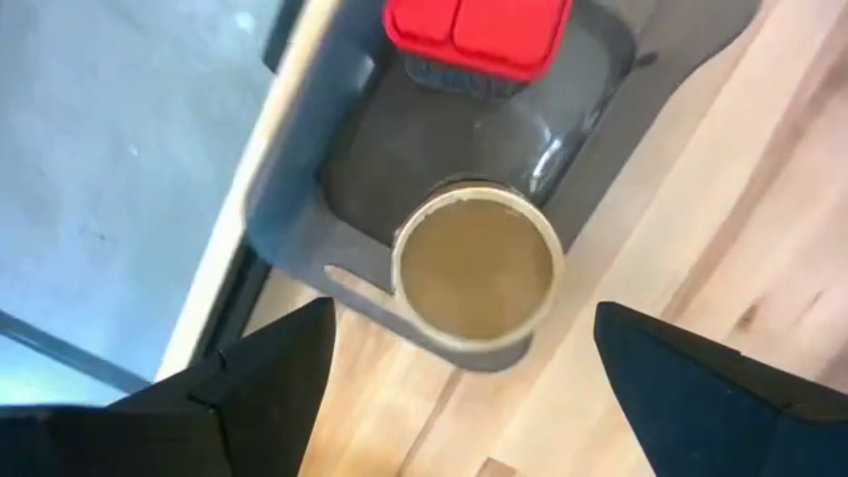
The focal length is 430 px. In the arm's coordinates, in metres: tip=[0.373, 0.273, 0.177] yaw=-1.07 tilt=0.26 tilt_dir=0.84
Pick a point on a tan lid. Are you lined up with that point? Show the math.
Tan lid: pixel (477, 270)
Going straight down, the gripper lands at: (467, 285)
Error right in the picture ~ 0.003 m
Error up in the picture ~ 0.005 m
Picture right, in the arm's axes = (cos(yaw), sin(yaw)) = (cos(-1.07), sin(-1.07)) = (0.480, -0.877)
Picture up, in the arm's axes = (-sin(yaw), cos(yaw)) = (0.877, 0.480)
Move = error right * picture right + error up * picture up = 0.003 * (0.480, -0.877) + 0.005 * (0.877, 0.480) = (0.006, 0.000) m
Target = tip + move = (0.373, 0.273) + (0.006, 0.000) = (0.379, 0.273) m
Distance to move = sqrt(0.006**2 + 0.000**2) = 0.006 m
Lined up (within 0.02 m)? 0.006 < 0.02, so yes
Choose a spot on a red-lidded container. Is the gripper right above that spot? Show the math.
Red-lidded container: pixel (477, 32)
Going straight down, the gripper lands at: (467, 285)
Error right in the picture ~ 0.003 m
Error up in the picture ~ 0.092 m
Picture right, in the arm's axes = (cos(yaw), sin(yaw)) = (cos(-1.07), sin(-1.07)) = (0.480, -0.877)
Picture up, in the arm's axes = (-sin(yaw), cos(yaw)) = (0.877, 0.480)
Move = error right * picture right + error up * picture up = 0.003 * (0.480, -0.877) + 0.092 * (0.877, 0.480) = (0.082, 0.042) m
Target = tip + move = (0.373, 0.273) + (0.082, 0.042) = (0.455, 0.315) m
Distance to move = sqrt(0.082**2 + 0.042**2) = 0.092 m
Lined up (within 0.02 m)? 0.092 >= 0.02, so no
